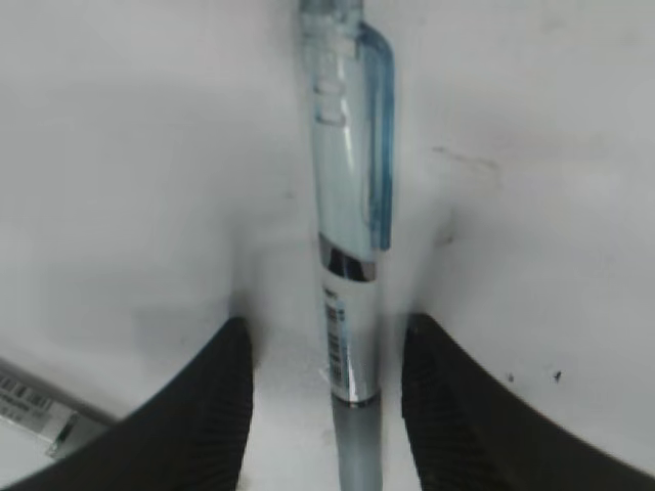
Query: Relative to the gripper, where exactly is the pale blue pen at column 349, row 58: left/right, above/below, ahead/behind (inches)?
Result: Right: 0.2 inches, up: 2.5 inches, back: 0.5 inches
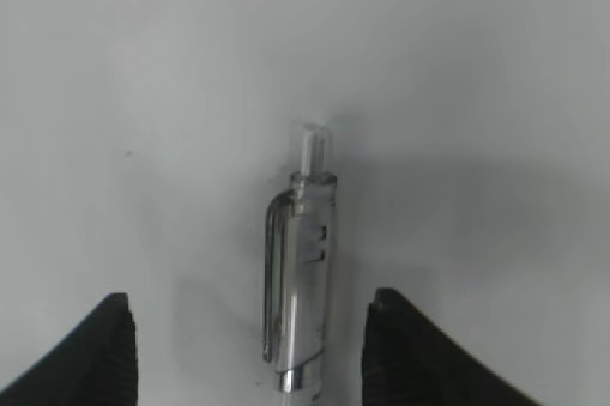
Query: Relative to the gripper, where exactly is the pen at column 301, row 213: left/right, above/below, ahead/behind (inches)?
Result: Right: 0.5 inches, up: 0.5 inches, forward: 0.7 inches
